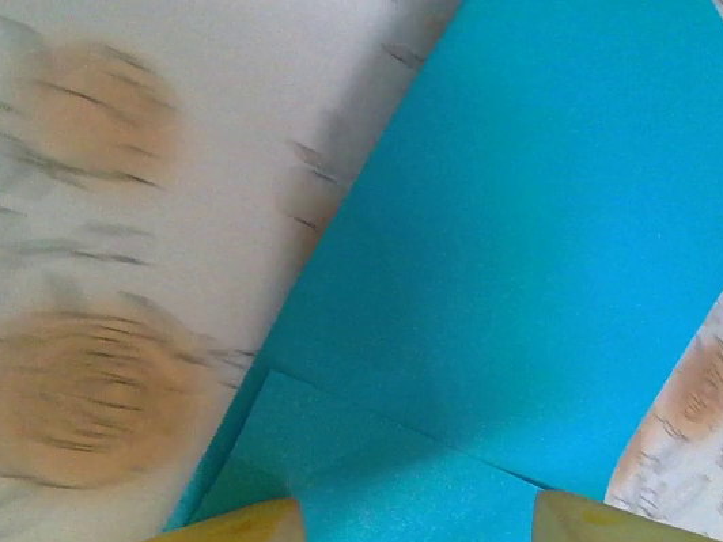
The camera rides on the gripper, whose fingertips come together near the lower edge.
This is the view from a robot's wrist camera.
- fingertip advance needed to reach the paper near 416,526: 8mm.
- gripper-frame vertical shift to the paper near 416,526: Down: 10mm.
